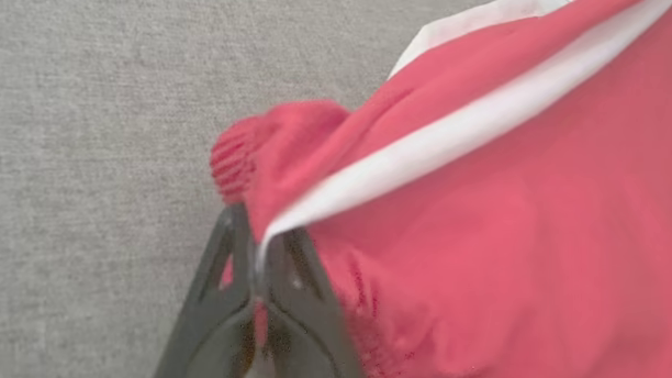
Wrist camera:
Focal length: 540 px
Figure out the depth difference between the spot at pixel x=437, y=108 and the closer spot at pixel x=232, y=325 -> Roughly 2.6 inches.
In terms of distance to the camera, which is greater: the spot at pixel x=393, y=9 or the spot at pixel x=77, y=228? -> My answer is the spot at pixel x=393, y=9.
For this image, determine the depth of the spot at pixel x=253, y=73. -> 6.8 inches.
